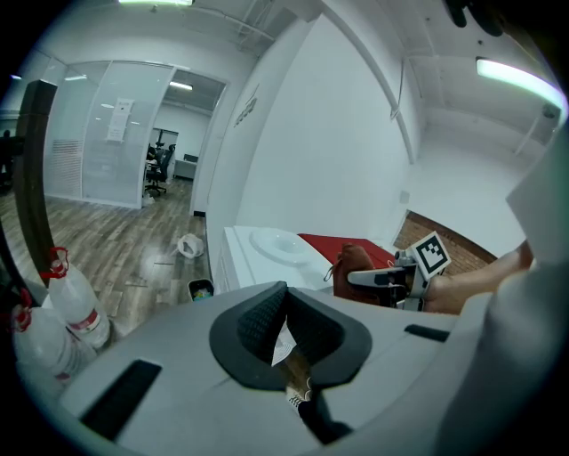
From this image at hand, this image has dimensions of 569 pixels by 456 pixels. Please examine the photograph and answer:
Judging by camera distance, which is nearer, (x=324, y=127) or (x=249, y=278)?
(x=249, y=278)

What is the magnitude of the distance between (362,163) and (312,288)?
1.00 metres

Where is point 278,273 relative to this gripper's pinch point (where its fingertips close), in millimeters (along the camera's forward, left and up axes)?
(152, 20, -47)

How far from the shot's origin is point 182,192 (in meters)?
2.95

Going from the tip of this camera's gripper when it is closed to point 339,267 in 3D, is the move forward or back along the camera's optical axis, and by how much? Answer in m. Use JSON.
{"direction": "forward", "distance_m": 0.145}

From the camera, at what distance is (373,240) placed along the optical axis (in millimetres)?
1582

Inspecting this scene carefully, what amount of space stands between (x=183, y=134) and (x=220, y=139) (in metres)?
3.73

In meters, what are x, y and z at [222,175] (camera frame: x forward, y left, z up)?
(1.060, 0.531, 0.423)

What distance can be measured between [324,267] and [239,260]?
22.5 centimetres

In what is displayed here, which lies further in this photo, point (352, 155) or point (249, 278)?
point (352, 155)

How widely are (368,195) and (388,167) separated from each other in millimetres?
449

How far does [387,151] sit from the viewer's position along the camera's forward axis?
1019 mm

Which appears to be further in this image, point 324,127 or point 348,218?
point 348,218

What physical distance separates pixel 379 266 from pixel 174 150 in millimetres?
4012

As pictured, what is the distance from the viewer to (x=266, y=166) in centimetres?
54.7

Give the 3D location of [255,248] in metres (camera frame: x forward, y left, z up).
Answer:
(0.313, 0.069, -0.057)

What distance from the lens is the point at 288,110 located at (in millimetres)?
481

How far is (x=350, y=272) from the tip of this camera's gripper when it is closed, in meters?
0.18

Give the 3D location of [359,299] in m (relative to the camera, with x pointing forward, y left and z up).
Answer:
(0.224, -0.148, -0.149)

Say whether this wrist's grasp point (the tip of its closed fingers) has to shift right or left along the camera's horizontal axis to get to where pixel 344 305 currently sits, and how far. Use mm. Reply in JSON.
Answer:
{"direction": "right", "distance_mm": 29}

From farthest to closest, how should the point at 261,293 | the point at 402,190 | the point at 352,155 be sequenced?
1. the point at 402,190
2. the point at 352,155
3. the point at 261,293

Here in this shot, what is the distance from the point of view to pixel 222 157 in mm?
1290

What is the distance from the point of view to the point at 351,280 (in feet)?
0.75

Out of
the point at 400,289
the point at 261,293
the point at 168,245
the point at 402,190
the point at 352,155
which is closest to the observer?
the point at 261,293

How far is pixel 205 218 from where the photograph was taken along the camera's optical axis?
2025 millimetres

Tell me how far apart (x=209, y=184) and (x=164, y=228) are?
0.97 metres

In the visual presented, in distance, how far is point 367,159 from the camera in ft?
2.95
